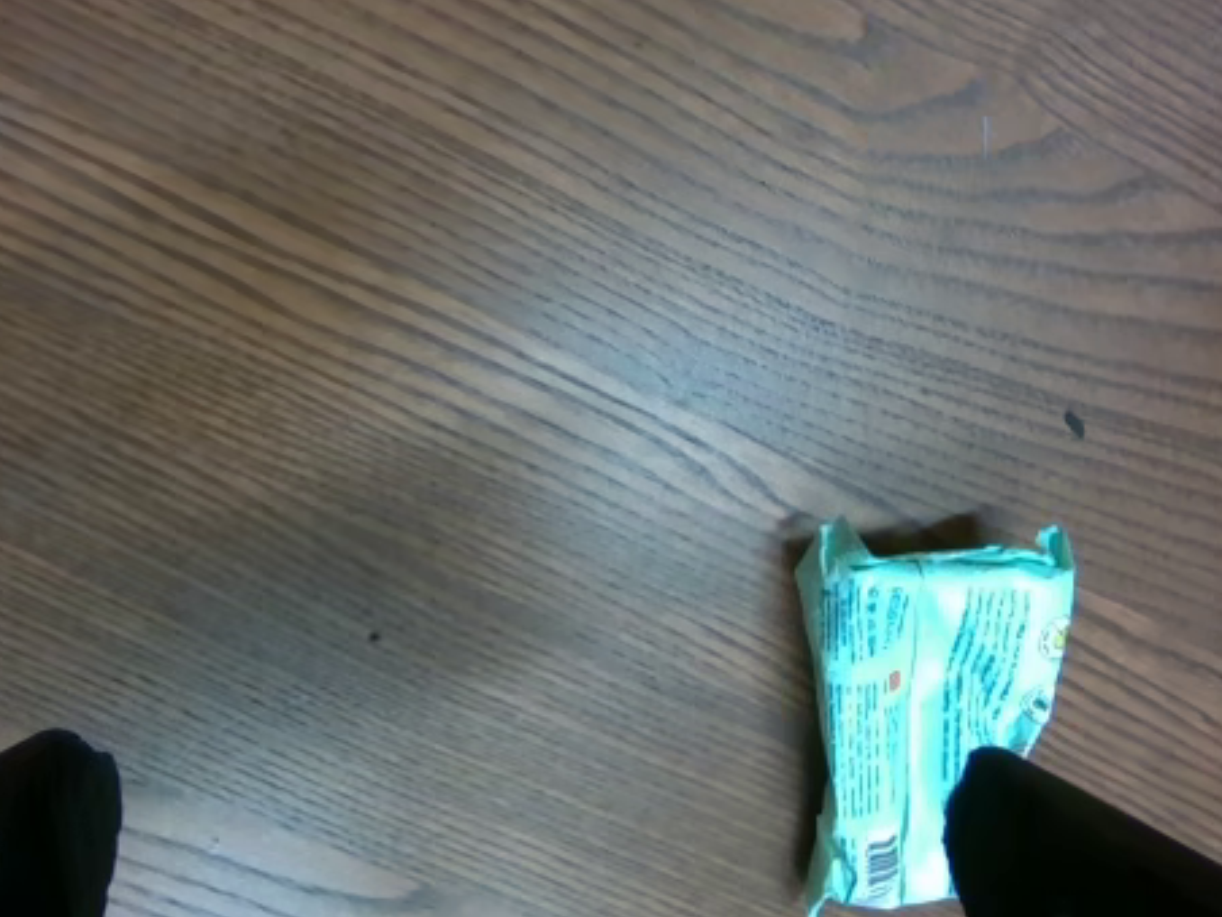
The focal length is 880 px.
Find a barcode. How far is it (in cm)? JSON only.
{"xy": [885, 850], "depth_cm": 25.1}
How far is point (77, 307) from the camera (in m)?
0.237
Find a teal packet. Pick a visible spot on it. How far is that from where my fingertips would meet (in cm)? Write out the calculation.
Where the fingertips would meet: pixel (515, 787), depth ≈ 9.5 cm
Teal packet: pixel (939, 626), depth ≈ 23.8 cm
Ahead = object depth - fingertip depth = 23.8 - 9.5 = 14.3 cm
Right of the fingertips ≈ 11.4 cm
Down from the fingertips ≈ 0.7 cm
Straight-line distance = √(ahead² + right² + down²) = √(14.3² + 11.4² + 0.7²) = 18.3 cm
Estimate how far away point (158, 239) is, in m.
0.236
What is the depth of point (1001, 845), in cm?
8.6
